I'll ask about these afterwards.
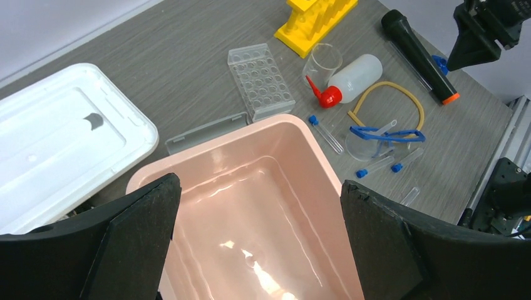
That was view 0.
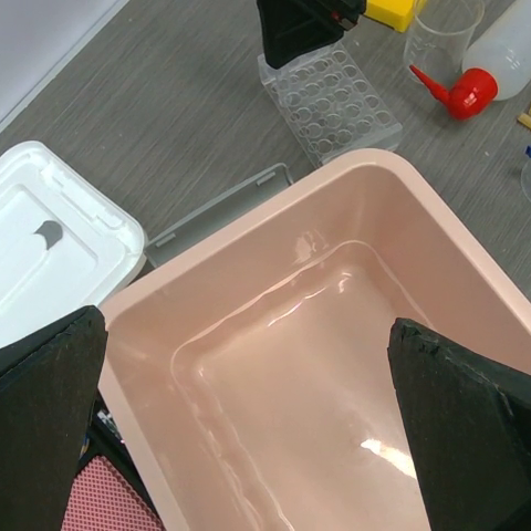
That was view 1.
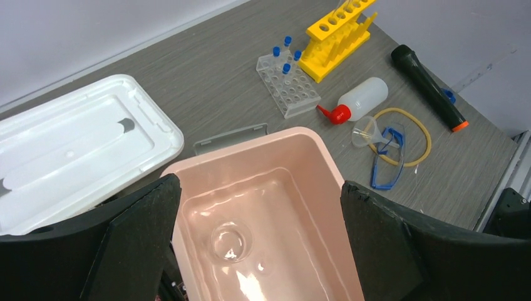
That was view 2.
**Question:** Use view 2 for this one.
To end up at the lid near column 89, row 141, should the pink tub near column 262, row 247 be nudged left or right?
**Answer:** left

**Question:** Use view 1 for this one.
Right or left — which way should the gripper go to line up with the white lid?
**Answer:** left

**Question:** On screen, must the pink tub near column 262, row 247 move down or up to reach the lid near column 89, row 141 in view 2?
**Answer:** up

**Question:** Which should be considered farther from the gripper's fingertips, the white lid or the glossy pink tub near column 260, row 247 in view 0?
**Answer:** the white lid

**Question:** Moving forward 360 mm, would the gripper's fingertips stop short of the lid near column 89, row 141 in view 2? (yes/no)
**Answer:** no

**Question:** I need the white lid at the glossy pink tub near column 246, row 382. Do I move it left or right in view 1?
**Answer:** right

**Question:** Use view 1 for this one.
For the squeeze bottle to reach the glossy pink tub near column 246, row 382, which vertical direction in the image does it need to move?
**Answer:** down

